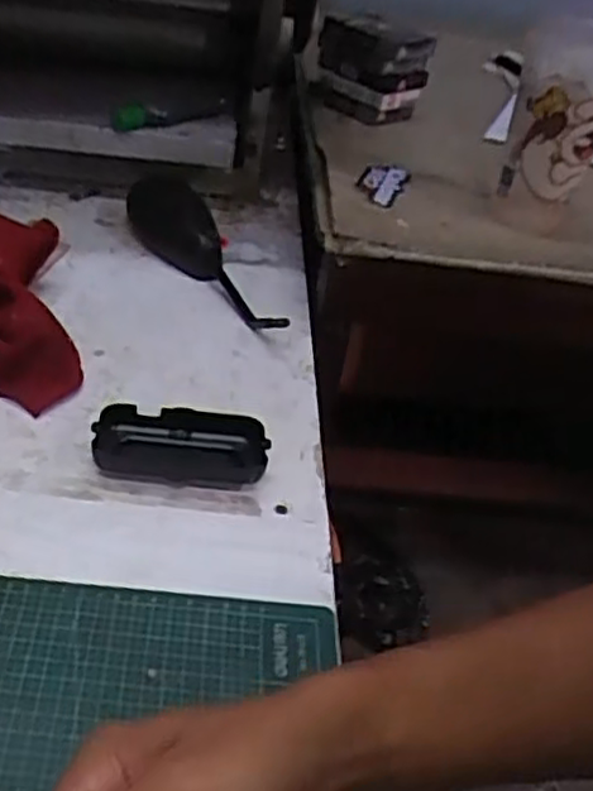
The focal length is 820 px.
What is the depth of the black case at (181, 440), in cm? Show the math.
Edges: (92, 437), (268, 451)
True size ≈ 11.6 cm
Apparent size = √((268 − 92)² + (451 − 437)²) = 177 px
Distance = focal length × true size ÷ apparent size = 820 × 11.6 ÷ 177 = 53.7 cm
